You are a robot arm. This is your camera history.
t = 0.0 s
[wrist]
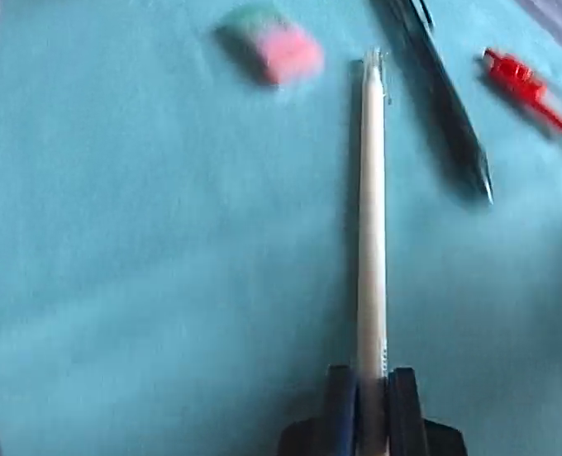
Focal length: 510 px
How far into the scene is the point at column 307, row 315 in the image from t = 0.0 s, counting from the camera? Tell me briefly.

The point at column 307, row 315 in the image from t = 0.0 s sits about 0.137m away.

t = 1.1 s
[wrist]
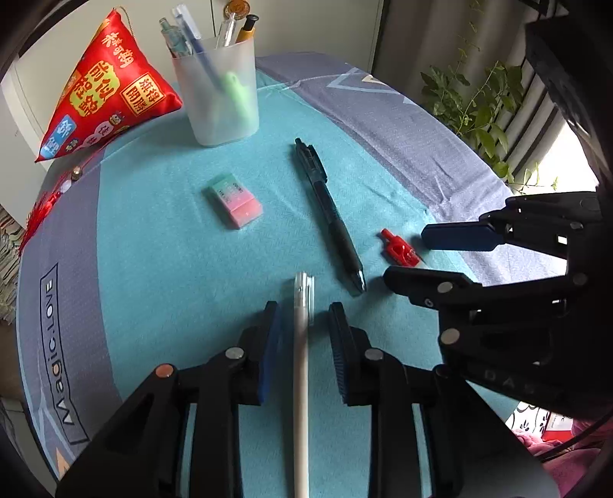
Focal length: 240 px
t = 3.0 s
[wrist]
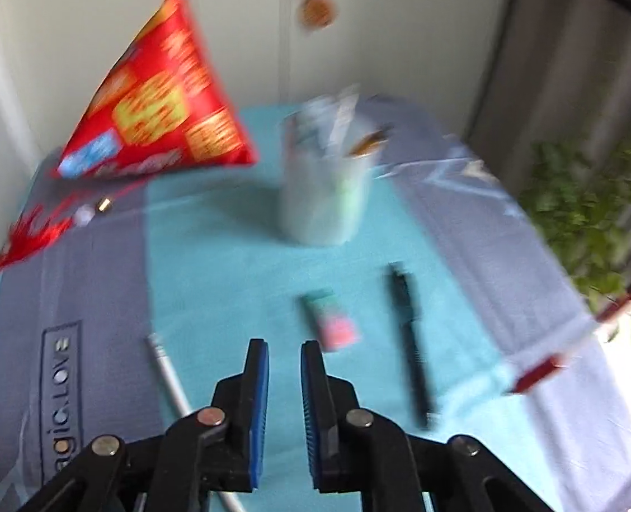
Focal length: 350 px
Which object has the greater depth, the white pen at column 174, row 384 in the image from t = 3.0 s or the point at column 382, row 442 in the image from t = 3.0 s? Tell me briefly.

The white pen at column 174, row 384 in the image from t = 3.0 s is farther.

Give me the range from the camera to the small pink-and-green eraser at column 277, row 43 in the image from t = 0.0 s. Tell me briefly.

Its depth is about 0.184m.

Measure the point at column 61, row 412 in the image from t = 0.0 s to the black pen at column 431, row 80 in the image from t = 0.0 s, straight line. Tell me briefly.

Estimated: 0.168m.

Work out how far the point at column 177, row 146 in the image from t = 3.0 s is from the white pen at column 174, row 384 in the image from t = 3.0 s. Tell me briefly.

The distance is about 0.216m.

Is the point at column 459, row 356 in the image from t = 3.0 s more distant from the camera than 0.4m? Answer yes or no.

no

